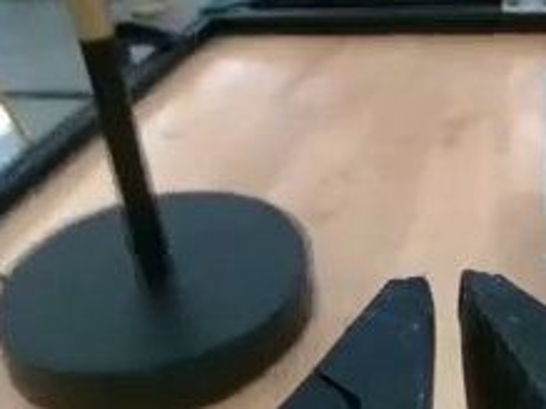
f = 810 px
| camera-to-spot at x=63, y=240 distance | 434 millimeters |
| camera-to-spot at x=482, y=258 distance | 413 millimeters |
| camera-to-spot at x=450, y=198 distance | 470 millimeters |
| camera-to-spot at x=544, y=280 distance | 390 millimeters |
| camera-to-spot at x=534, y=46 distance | 659 millimeters |
